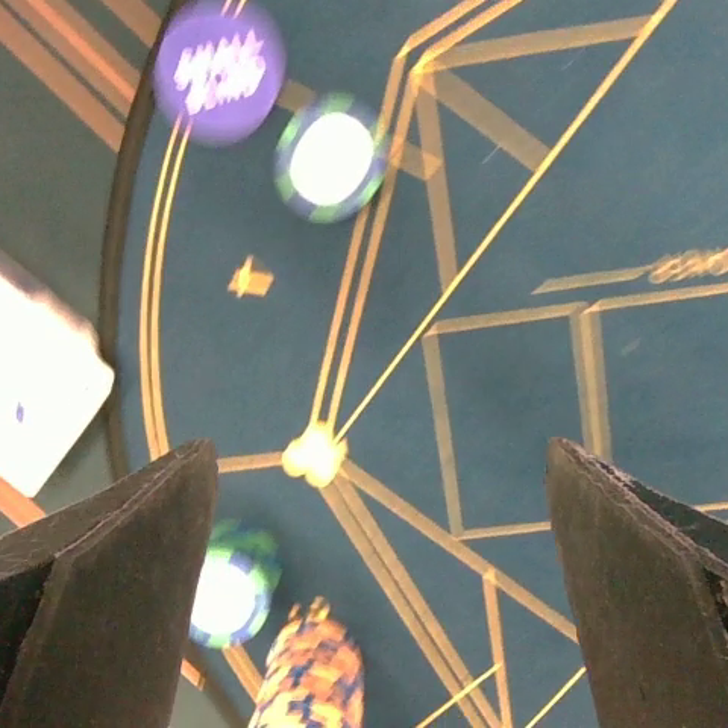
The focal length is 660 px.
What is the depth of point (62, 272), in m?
0.274
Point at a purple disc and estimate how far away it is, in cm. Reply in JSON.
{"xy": [219, 64], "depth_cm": 24.6}
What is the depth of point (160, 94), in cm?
25.0
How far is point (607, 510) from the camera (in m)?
0.109
